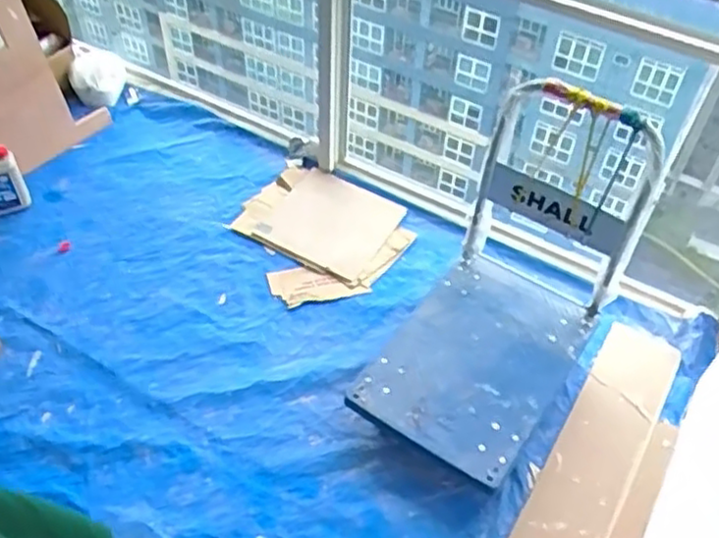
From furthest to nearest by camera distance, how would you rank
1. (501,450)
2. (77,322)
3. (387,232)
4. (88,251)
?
(387,232) → (88,251) → (77,322) → (501,450)

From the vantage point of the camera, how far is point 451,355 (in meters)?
2.122

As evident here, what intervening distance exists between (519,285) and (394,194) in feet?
1.955

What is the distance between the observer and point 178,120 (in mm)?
2796

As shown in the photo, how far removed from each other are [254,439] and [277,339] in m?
0.356

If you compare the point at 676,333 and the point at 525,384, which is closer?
the point at 525,384

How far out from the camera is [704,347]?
2.304 metres

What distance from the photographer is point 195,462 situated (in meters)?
1.953

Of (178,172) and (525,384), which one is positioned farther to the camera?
(178,172)

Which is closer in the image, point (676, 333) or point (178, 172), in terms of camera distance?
point (676, 333)

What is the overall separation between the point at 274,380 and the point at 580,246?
0.996m

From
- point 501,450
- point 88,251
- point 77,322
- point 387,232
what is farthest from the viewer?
point 387,232

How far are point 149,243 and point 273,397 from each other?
28.73 inches

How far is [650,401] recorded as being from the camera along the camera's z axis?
216.4 centimetres

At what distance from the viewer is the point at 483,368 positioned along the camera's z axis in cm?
211.5

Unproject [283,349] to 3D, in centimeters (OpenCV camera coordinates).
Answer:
(-23.6, 24.8, 223.8)

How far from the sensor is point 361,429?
2.048 meters

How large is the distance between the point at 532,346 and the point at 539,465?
0.363 meters

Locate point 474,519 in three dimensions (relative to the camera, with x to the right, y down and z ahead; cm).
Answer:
(29.8, 64.8, 186.5)

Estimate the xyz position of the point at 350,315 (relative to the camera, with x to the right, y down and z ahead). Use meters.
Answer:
(-0.030, 0.149, 2.311)

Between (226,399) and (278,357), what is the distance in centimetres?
21.8

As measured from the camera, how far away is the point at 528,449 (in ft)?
6.541

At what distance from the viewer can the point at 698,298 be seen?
2.464 metres
